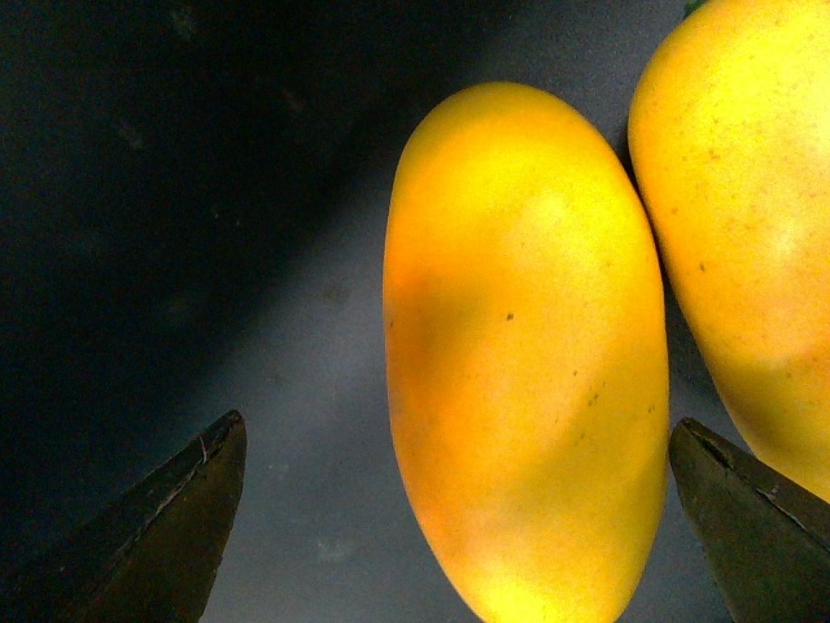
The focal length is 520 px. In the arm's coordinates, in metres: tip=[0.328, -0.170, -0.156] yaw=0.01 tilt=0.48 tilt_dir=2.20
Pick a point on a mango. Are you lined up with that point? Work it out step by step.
Mango: pixel (527, 351)
Spot straight below the gripper: (455, 433)
Gap right in the picture ~ 0.014 m
Gap up in the picture ~ 0.020 m
Picture right, in the arm's axes = (cos(yaw), sin(yaw)) = (cos(0.01), sin(0.01)) = (1.000, 0.010)
Picture up, in the arm's axes = (-sin(yaw), cos(yaw)) = (-0.010, 1.000)
Move = gap right * picture right + gap up * picture up = 0.014 * (1.000, 0.010) + 0.020 * (-0.010, 1.000) = (0.014, 0.020) m
Target = tip + move = (0.328, -0.170) + (0.014, 0.020) = (0.342, -0.150) m
Distance to move = sqrt(0.014**2 + 0.020**2) = 0.024 m
Lined up (within 0.02 m)? 0.024 >= 0.02, so no
